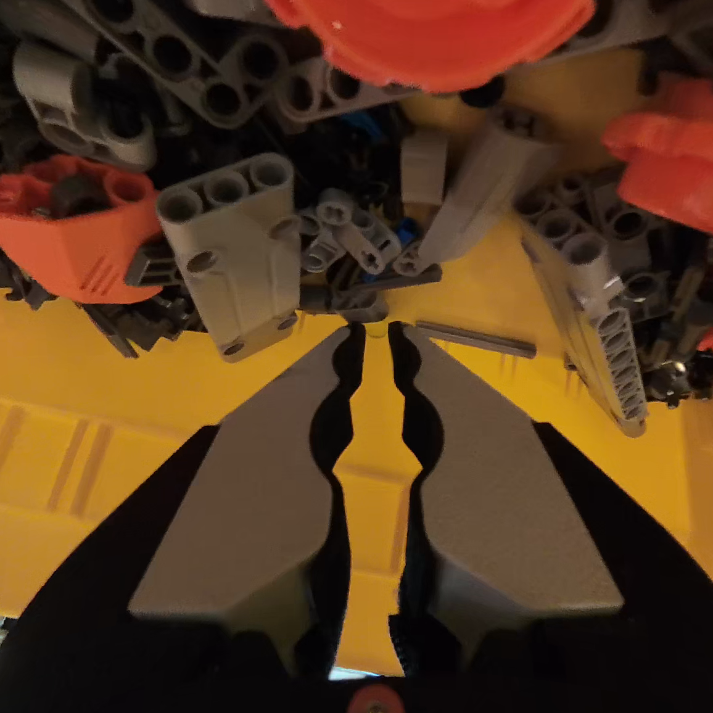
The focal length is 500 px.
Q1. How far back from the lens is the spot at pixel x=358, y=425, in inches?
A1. 5.9in

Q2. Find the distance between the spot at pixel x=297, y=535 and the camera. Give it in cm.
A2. 7.4cm

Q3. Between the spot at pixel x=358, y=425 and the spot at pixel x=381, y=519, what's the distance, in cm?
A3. 2.8cm

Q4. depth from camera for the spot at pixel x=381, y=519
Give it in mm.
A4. 144mm

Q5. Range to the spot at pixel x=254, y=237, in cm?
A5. 9.5cm

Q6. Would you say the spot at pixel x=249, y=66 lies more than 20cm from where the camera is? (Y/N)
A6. N

